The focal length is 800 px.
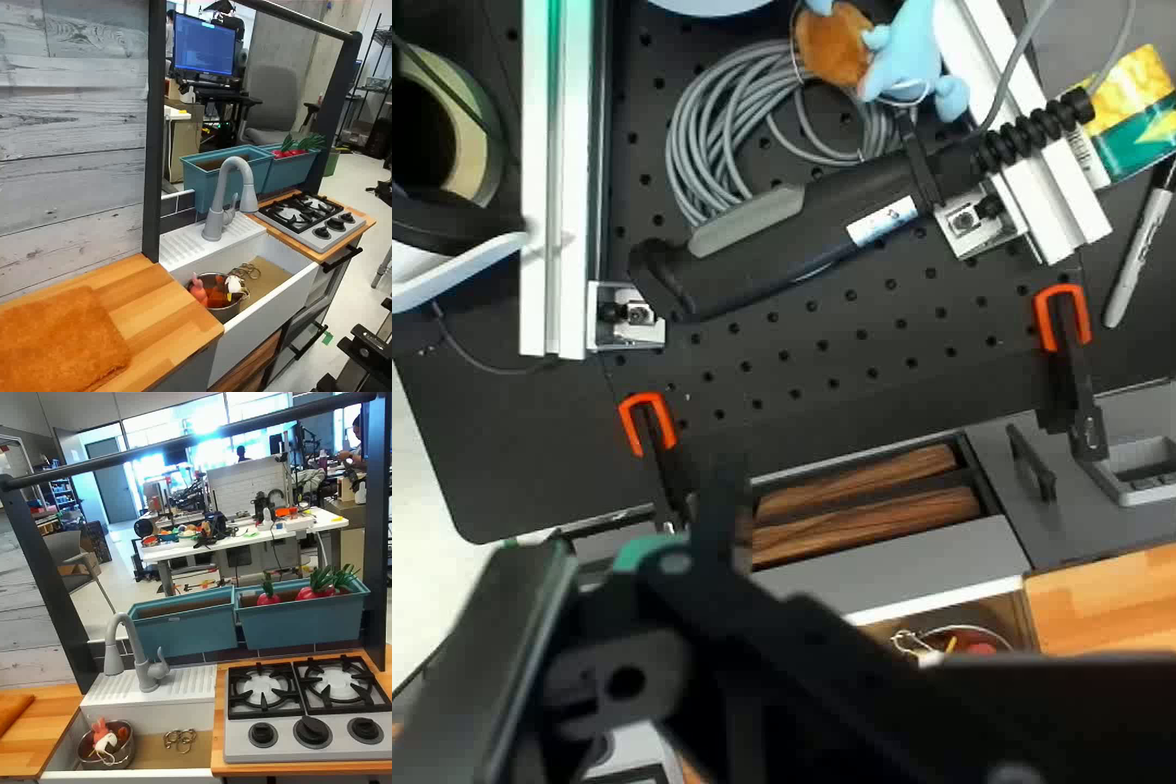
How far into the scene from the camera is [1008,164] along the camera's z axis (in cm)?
44.5

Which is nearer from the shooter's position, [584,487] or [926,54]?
[926,54]

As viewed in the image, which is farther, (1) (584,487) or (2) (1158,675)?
(1) (584,487)

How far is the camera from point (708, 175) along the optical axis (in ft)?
1.61

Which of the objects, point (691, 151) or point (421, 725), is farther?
point (691, 151)

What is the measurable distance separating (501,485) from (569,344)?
129 millimetres

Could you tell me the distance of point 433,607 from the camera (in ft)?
4.68

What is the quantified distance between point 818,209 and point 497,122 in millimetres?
211

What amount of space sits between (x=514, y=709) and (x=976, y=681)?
5.0 cm

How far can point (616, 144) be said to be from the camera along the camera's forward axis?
505mm

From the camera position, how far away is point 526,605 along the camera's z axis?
10.3 cm

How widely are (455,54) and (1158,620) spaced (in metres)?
0.69

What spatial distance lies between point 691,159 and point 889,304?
152mm

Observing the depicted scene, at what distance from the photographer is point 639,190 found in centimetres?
50.9

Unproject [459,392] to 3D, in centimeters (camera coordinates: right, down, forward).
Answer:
(-21.9, 0.0, 55.8)

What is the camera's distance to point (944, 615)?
773mm

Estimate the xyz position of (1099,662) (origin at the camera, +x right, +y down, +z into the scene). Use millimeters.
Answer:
(39, 34, 97)

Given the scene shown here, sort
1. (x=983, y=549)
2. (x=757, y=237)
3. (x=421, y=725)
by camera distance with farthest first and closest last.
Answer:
(x=983, y=549) > (x=757, y=237) > (x=421, y=725)

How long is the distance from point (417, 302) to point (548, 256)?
0.276 feet

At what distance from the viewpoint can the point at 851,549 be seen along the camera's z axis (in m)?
0.88

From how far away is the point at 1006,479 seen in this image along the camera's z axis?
0.94 metres

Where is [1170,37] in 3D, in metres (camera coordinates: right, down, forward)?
(0.228, -0.209, 0.457)

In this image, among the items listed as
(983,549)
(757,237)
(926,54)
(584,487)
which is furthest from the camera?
(983,549)
